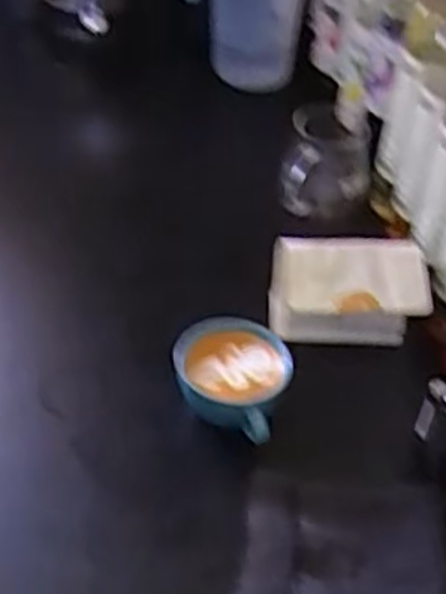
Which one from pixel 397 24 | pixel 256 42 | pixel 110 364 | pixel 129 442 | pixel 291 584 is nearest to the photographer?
pixel 291 584

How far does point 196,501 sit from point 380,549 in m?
0.154

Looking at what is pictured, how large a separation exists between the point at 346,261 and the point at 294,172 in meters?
0.169

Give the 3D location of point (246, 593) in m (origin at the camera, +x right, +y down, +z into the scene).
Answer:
(0.018, 0.226, 0.635)

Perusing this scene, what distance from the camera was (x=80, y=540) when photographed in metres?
0.664

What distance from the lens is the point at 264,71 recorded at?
1182 mm

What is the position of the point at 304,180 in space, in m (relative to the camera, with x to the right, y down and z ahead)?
(0.089, -0.126, 0.947)

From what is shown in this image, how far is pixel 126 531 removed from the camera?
26.60 inches

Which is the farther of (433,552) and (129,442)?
(129,442)

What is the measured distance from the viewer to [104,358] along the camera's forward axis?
2.685ft

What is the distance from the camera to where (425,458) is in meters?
0.770

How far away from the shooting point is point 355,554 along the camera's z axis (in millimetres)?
651

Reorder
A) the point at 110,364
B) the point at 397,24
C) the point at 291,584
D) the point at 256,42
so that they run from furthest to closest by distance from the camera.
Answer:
the point at 256,42 → the point at 397,24 → the point at 110,364 → the point at 291,584

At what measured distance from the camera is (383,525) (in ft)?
2.193

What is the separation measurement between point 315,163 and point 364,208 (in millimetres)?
88

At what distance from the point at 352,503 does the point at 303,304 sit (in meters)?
0.182

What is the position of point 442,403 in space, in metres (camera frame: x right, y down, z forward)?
(0.182, 0.088, 0.704)

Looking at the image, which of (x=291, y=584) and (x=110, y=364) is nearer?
(x=291, y=584)

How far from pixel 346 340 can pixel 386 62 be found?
0.306 m

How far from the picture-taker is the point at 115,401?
0.781 m

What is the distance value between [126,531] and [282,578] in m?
0.130

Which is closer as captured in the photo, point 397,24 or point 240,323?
point 240,323

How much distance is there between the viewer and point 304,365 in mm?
855
